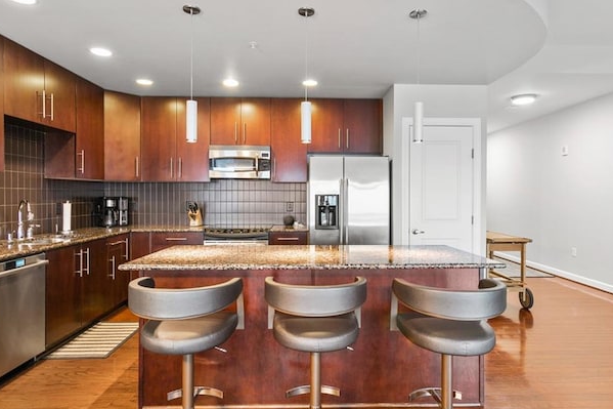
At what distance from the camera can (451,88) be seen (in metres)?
3.78

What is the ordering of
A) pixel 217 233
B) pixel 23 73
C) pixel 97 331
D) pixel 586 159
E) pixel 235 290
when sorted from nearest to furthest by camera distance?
pixel 235 290
pixel 23 73
pixel 97 331
pixel 217 233
pixel 586 159

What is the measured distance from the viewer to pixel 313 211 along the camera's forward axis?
3.84 m

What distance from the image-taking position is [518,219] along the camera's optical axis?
647cm

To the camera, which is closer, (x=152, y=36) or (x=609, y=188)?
(x=152, y=36)

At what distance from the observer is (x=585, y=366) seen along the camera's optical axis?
2.65 metres

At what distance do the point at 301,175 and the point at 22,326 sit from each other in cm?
297

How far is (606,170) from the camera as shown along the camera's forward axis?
4523 millimetres

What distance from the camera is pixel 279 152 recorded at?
14.3 ft

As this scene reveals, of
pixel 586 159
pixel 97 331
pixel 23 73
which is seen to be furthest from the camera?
pixel 586 159

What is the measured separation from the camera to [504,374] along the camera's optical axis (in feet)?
8.38

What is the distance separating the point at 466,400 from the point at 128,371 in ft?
7.89

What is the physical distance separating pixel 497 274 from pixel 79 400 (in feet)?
15.5

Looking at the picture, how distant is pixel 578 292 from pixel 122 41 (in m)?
5.90

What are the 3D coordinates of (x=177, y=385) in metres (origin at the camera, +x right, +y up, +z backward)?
(-0.80, -1.12, -2.18)

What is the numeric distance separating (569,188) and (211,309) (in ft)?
18.7

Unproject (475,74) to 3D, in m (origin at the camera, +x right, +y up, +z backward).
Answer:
(1.69, 1.30, -3.41)

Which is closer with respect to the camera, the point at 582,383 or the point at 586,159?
the point at 582,383

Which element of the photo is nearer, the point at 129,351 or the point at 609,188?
the point at 129,351

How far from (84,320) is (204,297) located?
2371 millimetres

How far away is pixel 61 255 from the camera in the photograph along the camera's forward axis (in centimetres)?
296

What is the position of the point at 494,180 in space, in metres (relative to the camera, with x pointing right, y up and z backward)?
(4.05, 0.51, -7.32)

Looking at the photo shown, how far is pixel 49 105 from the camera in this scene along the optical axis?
3175mm
